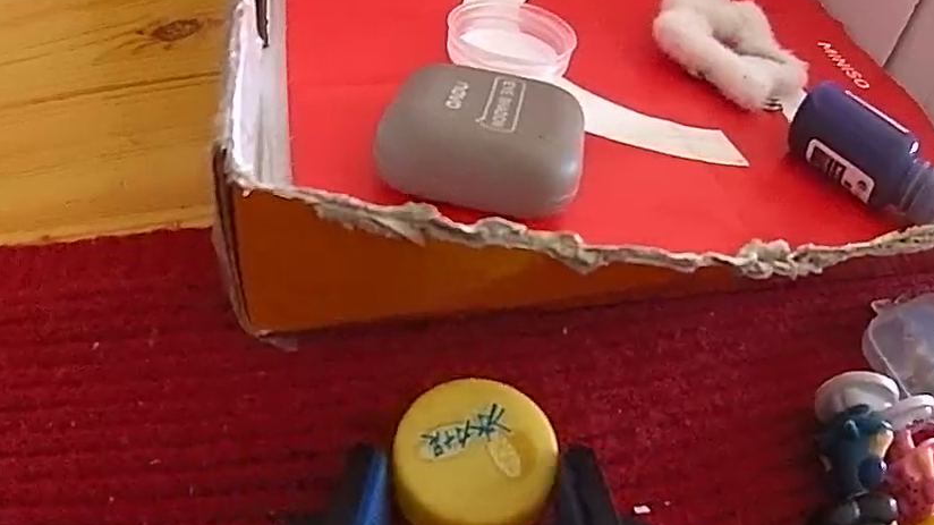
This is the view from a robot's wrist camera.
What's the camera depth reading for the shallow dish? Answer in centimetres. Roughly 22.3 cm.
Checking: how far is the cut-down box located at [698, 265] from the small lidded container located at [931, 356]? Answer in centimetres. Roughly 8.9 cm.
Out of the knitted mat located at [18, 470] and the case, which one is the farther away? The case.
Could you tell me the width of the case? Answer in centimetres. Roughly 4.7 cm.
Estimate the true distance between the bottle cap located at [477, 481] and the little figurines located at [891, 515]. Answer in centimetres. Roughly 8.3 cm.
